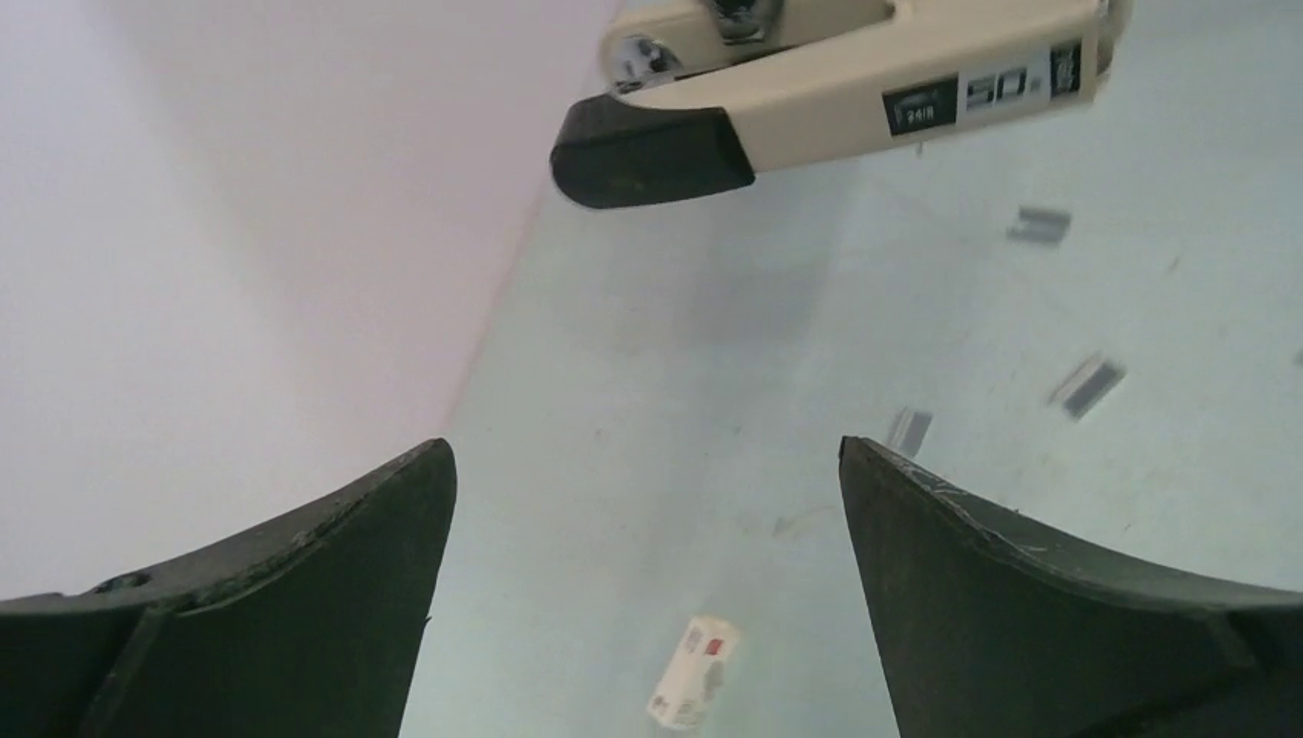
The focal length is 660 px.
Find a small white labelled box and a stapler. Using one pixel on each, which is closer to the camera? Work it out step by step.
Small white labelled box: pixel (690, 684), depth ≈ 33.3 cm
Stapler: pixel (762, 85), depth ≈ 16.5 cm
Comparison: 16.5 < 33.3
Closer: stapler
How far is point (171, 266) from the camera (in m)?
0.53
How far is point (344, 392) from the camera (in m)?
0.62
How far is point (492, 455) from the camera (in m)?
0.61
